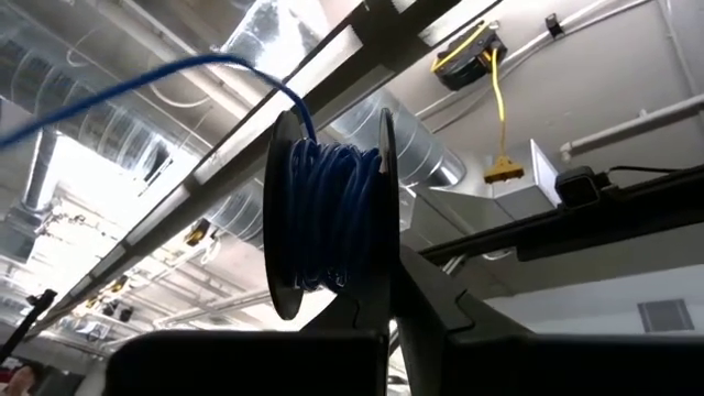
Q1. camera to the black spool located at x=331, y=221 distance pls
Answer in metres. Just the number.
A1. 0.11

Q2. Find out if the point at x=101, y=32 is farther than 4 m from the camera
A2. no

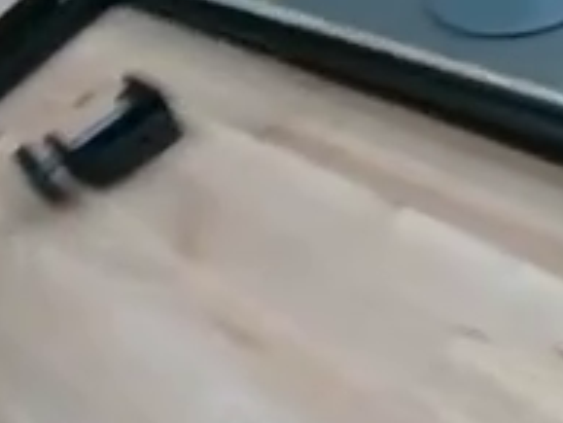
Q3. camera to the point at x=328, y=214 distance pls
Answer in metres. Just the number.
A3. 0.51

Q4. Find out if the point at x=301, y=74 is farther than 0.97 m from the camera
A4. no

